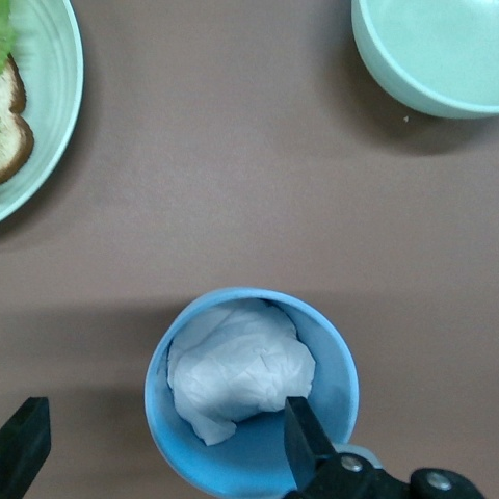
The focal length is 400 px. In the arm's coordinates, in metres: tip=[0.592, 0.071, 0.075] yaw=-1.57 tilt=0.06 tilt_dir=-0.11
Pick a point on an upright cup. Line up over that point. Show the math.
Upright cup: pixel (253, 457)
Going straight down, the gripper lands at: (168, 405)
Error right in the image ≈ 0.035 m
Error up in the image ≈ -0.021 m
Image right, in the arm's axes = (cos(yaw), sin(yaw)) = (cos(-1.57), sin(-1.57)) = (0.001, -1.000)
Image up, in the arm's axes = (-sin(yaw), cos(yaw)) = (1.000, 0.001)
Move = error right × image right + error up × image up = 0.035 × (0.001, -1.000) + (-0.021) × (1.000, 0.001) = (-0.021, -0.035) m
Goal = tip + move = (0.592, 0.071) + (-0.021, -0.035) = (0.571, 0.036) m
Length of the move = √((-0.021)² + (-0.035)²) = 0.041 m
Already lined up (within 0.02 m)? 0.041 ≥ 0.02, so no
